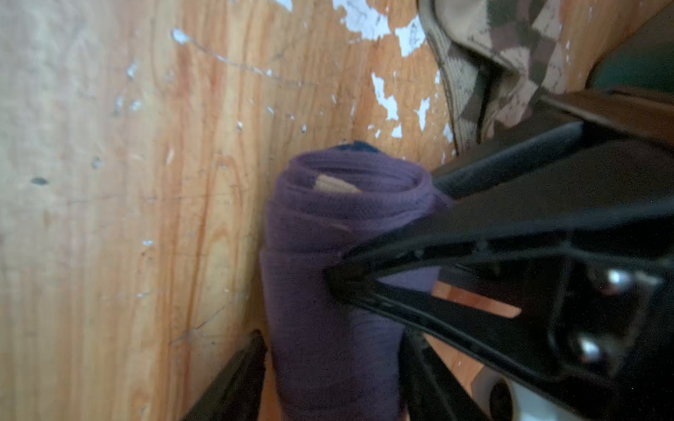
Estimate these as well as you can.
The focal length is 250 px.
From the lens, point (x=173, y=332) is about 93 millimeters away.
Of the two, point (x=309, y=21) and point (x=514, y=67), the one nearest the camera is point (x=309, y=21).
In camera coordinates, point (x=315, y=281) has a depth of 80 millimeters.
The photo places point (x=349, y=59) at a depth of 99 millimeters.
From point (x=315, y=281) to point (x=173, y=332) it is 58 millimeters.
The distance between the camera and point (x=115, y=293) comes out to 81 millimeters.
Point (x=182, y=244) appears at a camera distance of 87 millimeters.
